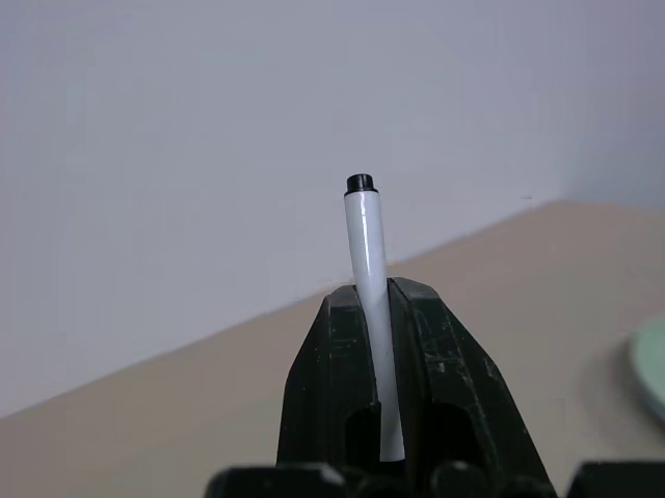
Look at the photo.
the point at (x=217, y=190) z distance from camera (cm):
53.4
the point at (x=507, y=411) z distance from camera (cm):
6.1
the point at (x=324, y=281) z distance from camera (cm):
63.2
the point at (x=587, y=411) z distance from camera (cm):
31.1
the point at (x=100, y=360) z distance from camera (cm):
53.9
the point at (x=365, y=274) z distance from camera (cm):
9.5
